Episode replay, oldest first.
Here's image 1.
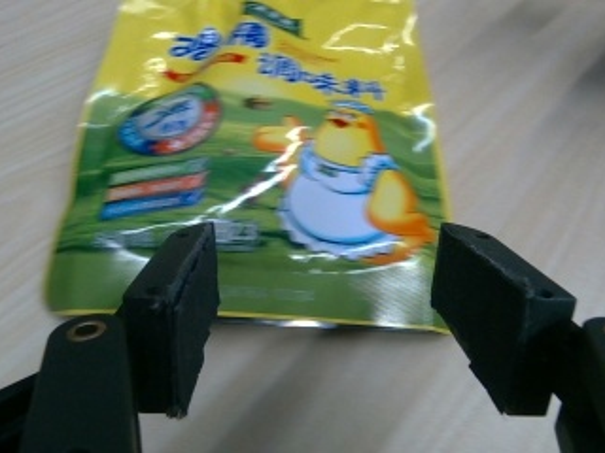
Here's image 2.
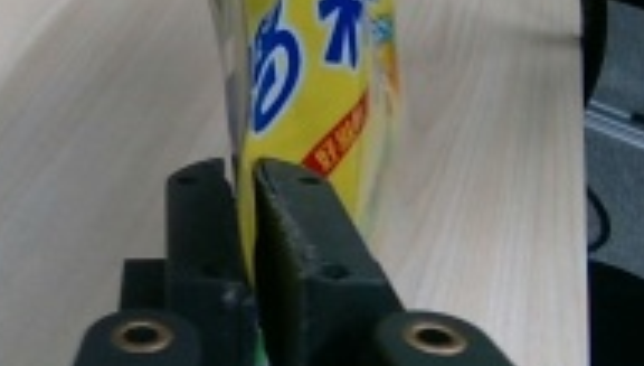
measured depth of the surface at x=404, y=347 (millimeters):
74
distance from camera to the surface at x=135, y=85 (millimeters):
274
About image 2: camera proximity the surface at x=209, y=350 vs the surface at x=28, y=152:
surface at x=209, y=350
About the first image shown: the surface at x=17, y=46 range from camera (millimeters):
201
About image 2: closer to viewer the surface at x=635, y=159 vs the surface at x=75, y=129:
surface at x=75, y=129
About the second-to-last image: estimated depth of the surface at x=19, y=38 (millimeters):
205
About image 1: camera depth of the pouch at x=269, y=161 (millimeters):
151
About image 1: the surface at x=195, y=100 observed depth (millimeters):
163
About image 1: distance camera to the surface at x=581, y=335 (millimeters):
67
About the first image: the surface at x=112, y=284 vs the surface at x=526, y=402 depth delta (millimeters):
59
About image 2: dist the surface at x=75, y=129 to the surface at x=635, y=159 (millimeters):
1291
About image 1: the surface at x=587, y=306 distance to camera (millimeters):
165
